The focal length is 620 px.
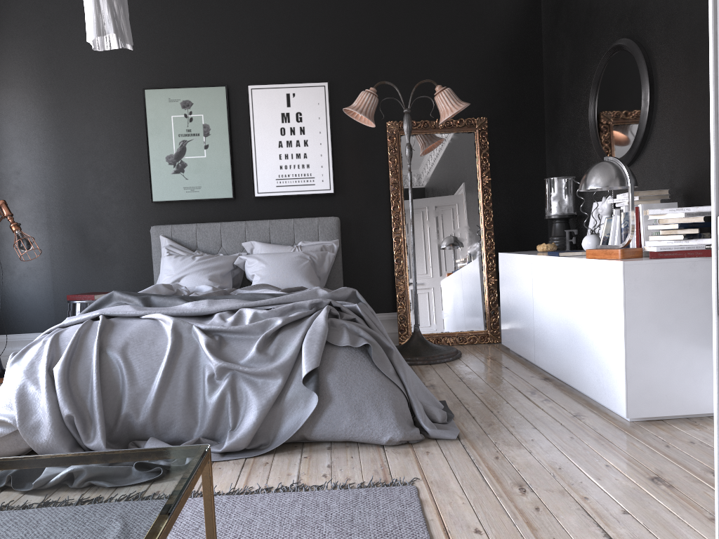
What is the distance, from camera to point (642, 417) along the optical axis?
3325mm

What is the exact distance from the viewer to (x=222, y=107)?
592 centimetres

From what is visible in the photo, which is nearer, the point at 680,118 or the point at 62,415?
the point at 62,415

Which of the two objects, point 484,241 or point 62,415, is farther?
point 484,241

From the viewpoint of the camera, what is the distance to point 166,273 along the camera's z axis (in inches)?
212

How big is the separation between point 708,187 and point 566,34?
8.30 ft

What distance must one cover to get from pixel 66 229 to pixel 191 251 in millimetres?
1308

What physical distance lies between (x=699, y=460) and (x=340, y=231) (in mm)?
3937

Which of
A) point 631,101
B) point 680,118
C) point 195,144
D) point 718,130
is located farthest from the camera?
point 195,144

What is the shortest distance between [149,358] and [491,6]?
474cm

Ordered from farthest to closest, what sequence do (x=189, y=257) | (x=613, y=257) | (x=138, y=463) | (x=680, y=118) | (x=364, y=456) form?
(x=189, y=257), (x=680, y=118), (x=613, y=257), (x=364, y=456), (x=138, y=463)

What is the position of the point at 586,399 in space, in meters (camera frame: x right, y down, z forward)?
(1.42, 0.73, 3.88)

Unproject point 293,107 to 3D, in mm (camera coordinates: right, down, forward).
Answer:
(-634, -1666, 5950)

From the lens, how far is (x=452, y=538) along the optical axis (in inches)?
86.6

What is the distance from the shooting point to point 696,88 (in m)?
3.63

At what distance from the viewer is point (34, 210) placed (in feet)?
19.5

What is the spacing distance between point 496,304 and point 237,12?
147 inches

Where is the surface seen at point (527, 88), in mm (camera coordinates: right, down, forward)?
(1648, -1900, 6100)

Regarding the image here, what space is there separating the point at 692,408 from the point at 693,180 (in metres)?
1.35

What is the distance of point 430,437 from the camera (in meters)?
3.27

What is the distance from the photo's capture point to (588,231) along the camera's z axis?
5.06 m

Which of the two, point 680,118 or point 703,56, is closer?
point 703,56

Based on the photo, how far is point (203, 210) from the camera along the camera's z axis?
6021 millimetres
